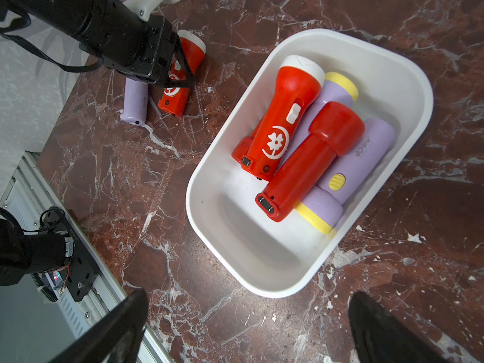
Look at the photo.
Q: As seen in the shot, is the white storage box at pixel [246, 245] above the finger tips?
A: Yes.
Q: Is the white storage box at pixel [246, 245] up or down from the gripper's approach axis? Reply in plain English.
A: In the gripper's own frame, the vertical direction toward the white storage box at pixel [246, 245] is down.
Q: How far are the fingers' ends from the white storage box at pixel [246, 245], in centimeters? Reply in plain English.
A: The gap between the jaw tips and the white storage box at pixel [246, 245] is about 17.3 centimeters.
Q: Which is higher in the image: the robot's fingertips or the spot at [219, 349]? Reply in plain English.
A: In the image, the robot's fingertips appear higher than the spot at [219, 349].
